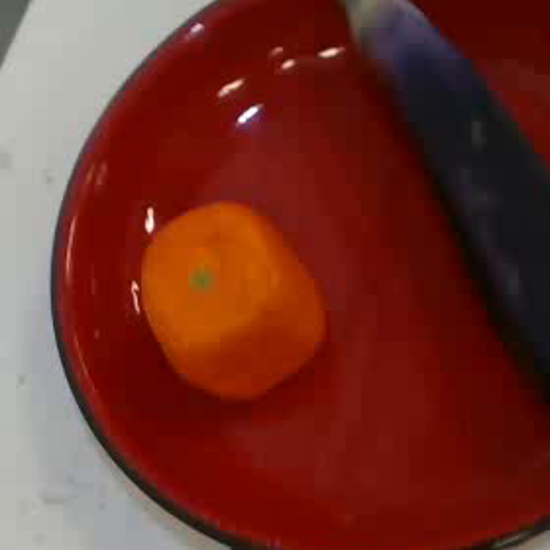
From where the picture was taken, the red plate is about 420 millimetres away.
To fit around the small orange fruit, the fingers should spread 56 millimetres.
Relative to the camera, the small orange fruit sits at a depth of 402 millimetres.
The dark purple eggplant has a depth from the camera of 401 millimetres.
